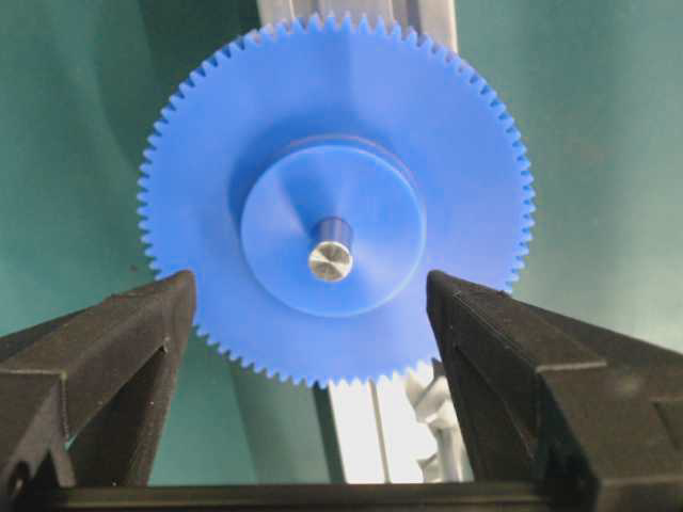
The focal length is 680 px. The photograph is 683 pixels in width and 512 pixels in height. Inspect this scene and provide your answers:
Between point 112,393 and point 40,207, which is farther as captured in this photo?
point 40,207

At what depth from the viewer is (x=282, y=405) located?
307 mm

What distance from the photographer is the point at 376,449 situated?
0.288 metres

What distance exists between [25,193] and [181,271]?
0.145 meters

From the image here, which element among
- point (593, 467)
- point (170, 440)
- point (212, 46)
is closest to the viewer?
point (593, 467)

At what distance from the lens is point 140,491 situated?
0.287 ft

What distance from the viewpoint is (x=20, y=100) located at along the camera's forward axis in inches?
10.11

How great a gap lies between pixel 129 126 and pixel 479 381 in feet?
0.581

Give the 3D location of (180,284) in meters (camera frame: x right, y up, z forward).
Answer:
(-0.034, -0.007, 0.154)

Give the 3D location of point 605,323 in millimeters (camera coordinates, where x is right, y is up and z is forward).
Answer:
(116, -30, 285)

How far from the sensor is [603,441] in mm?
89

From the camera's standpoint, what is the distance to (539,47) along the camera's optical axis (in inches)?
9.46

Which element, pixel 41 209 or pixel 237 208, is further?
pixel 41 209

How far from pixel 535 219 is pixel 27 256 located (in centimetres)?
20.9

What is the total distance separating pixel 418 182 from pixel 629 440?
0.303ft

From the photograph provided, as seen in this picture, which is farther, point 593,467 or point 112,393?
point 112,393

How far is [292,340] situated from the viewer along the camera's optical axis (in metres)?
0.182

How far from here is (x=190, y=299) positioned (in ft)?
0.529

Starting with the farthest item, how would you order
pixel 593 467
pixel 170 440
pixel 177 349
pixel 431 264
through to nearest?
pixel 170 440 → pixel 431 264 → pixel 177 349 → pixel 593 467

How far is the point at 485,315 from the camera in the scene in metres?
0.124

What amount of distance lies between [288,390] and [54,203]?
0.416 feet

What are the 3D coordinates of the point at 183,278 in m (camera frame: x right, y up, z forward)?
(-0.034, -0.006, 0.156)
